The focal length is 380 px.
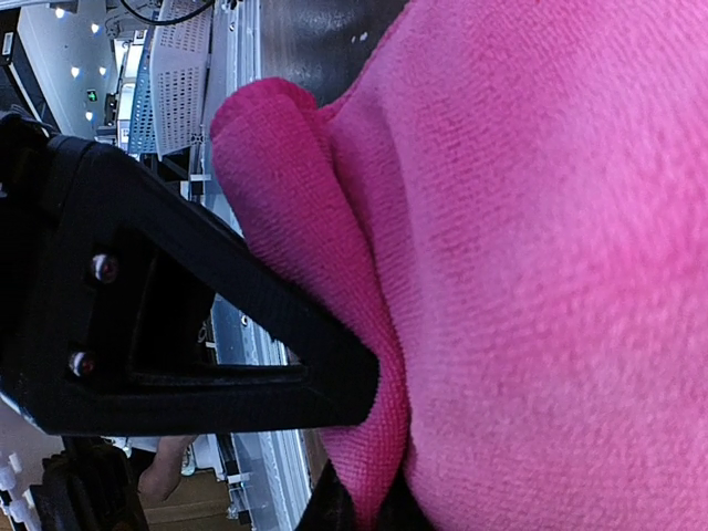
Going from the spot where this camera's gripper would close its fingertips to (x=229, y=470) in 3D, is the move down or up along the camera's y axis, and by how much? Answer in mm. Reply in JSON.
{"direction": "down", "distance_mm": 338}

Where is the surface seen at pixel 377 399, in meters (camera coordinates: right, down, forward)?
(0.004, 0.027, 0.072)

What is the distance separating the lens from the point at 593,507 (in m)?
0.035

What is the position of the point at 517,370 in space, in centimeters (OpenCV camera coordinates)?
(2.0, 1.4, 4.4)

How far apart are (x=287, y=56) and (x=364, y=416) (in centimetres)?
16.9

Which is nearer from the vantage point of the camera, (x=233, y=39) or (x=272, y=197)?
(x=272, y=197)

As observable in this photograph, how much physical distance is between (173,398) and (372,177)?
0.060m

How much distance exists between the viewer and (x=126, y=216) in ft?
0.212

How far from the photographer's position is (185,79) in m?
0.582

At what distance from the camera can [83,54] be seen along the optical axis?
2.991 metres

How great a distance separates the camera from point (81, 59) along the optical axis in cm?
301.3

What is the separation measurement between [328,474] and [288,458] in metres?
0.173

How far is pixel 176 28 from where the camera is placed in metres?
0.529

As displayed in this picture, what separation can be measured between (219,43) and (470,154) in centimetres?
56.8

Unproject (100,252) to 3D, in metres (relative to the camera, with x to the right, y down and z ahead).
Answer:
(-0.053, -0.002, 0.064)

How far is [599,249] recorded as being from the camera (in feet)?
0.116

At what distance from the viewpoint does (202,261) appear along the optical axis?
0.069 meters

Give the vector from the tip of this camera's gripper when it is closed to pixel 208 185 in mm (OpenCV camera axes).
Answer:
(-252, -184, 488)

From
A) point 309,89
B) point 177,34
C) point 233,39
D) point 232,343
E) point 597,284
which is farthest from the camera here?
point 177,34

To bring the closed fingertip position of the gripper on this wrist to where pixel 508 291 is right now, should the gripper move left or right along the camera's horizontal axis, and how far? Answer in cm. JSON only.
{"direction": "right", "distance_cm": 1.7}

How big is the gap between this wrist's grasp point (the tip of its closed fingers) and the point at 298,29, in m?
0.176

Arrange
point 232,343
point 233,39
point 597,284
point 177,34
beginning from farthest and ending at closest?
point 177,34, point 232,343, point 233,39, point 597,284

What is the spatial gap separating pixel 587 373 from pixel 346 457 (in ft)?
0.170

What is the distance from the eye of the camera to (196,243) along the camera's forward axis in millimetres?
69

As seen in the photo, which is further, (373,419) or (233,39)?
(233,39)

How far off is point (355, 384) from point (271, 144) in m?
0.051
